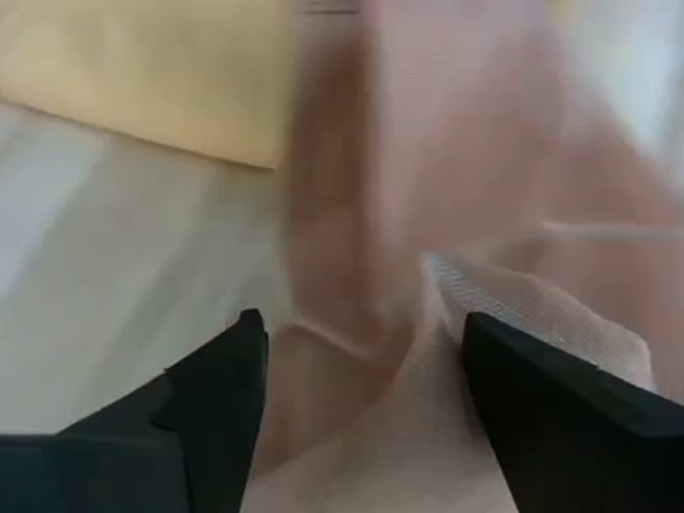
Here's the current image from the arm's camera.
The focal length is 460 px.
- estimated 3D distance, the point at <12, 317> to the point at <680, 281>: 34.6 cm.
- estimated 3D distance, the point at <613, 302> to the point at <241, 435>: 23.4 cm.
- estimated 3D distance, the point at <345, 113> to the point at <670, 180>: 21.1 cm.
- the point at <19, 201> distance from viewpoint: 21.4 cm.
